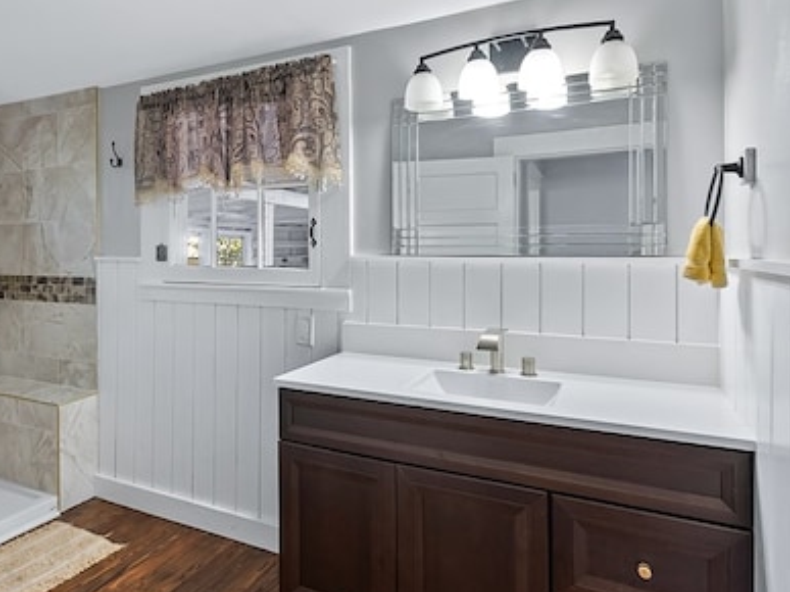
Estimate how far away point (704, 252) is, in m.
1.321
